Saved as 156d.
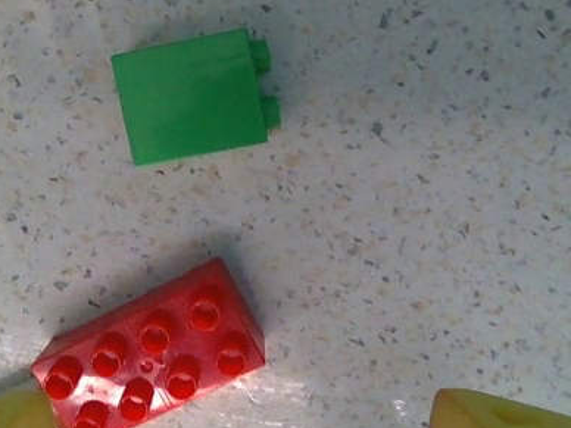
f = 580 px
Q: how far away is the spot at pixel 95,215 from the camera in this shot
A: 0.176 m
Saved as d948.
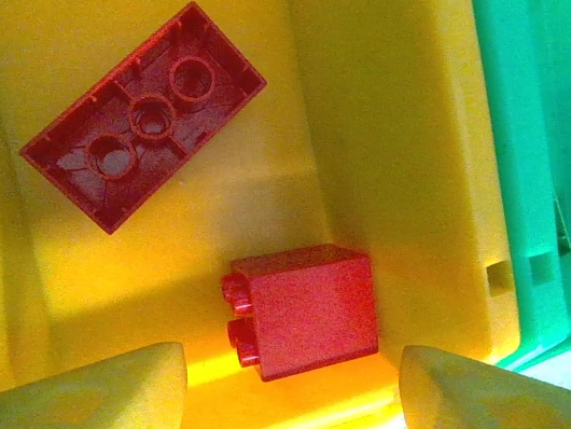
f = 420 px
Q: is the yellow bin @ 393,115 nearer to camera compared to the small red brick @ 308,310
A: yes
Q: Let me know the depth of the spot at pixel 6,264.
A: 0.110 m
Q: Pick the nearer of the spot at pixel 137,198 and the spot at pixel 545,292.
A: the spot at pixel 545,292
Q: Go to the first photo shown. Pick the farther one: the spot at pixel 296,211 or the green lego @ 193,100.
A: the spot at pixel 296,211
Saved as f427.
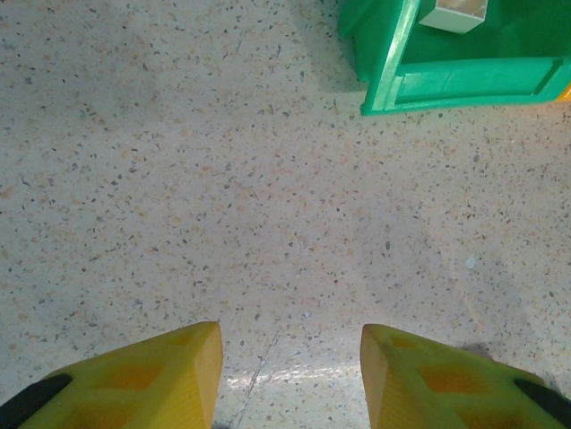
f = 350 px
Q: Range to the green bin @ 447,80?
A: 0.178 m
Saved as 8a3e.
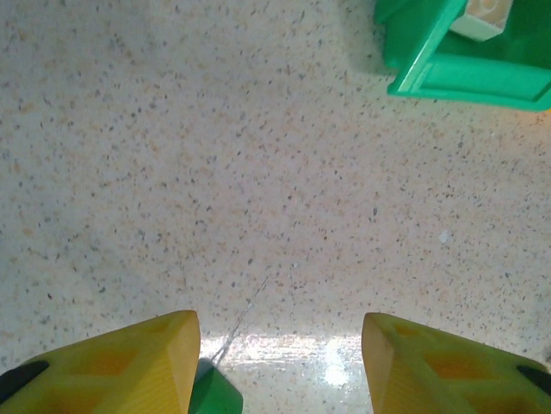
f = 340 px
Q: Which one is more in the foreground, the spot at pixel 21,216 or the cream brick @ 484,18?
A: the spot at pixel 21,216
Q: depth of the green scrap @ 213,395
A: 0.210 m
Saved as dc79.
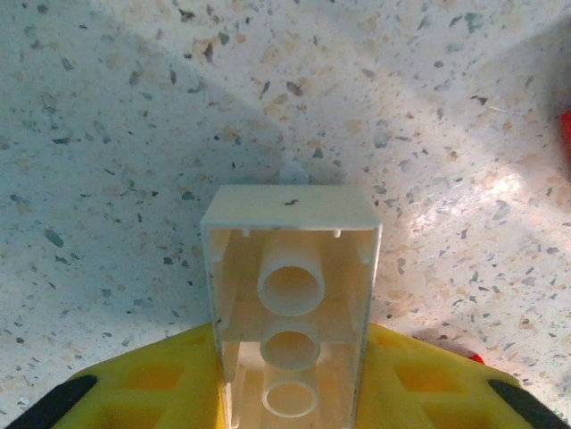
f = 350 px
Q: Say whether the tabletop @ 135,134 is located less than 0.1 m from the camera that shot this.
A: yes
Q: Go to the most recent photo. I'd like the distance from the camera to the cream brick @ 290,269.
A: 0.072 m
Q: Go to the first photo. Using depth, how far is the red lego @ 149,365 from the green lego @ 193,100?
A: 0.077 m
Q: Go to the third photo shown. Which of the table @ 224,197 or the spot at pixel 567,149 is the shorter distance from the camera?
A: the table @ 224,197
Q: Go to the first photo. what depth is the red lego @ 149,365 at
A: 0.166 m
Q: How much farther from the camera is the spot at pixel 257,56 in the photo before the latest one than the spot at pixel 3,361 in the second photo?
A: 0.110 m
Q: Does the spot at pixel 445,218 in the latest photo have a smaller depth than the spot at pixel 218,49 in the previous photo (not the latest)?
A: yes
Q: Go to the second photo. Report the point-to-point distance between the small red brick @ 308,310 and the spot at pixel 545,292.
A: 0.061 m
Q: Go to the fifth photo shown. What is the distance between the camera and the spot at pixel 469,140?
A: 0.076 m
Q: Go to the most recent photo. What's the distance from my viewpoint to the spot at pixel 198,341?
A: 0.078 m
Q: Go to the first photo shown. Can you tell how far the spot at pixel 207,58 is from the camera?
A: 0.154 m
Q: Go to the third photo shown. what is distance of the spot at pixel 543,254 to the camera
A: 0.250 m
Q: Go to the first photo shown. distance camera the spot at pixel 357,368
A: 0.192 m
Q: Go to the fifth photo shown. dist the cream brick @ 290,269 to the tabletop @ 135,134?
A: 0.046 m
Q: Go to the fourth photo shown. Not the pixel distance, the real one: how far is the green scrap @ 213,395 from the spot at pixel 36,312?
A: 0.117 m
